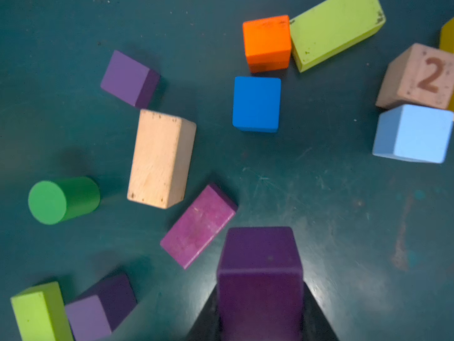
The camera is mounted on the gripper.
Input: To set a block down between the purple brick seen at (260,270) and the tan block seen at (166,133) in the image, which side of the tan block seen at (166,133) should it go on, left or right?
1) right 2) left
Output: 1)
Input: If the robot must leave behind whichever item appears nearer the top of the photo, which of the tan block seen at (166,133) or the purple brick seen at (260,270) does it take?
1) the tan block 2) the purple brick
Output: 2)
